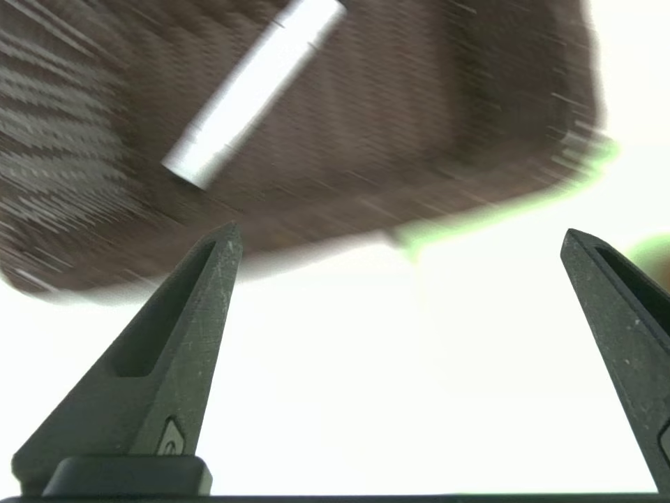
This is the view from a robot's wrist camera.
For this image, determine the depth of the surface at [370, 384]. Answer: Approx. 11.6 inches.
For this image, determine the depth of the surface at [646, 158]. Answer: Approx. 10.9 inches.
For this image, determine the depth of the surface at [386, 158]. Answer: Approx. 11.3 inches.
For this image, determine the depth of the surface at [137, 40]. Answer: Approx. 12.1 inches.
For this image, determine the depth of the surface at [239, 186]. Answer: Approx. 11.8 inches.
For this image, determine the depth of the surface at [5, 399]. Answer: Approx. 12.9 inches.
